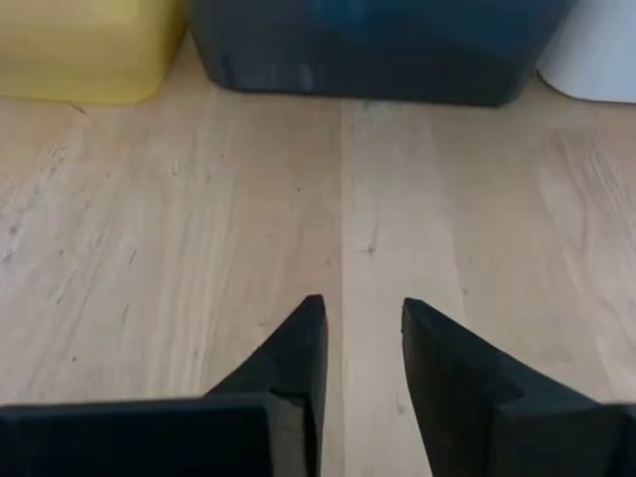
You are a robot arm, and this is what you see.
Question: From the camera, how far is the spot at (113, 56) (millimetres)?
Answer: 196

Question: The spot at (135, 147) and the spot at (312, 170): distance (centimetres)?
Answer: 8.3

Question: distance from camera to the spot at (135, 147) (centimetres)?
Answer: 20.1

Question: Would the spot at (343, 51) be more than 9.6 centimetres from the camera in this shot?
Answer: yes

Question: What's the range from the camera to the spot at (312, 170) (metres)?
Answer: 0.198

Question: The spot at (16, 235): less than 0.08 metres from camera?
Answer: no

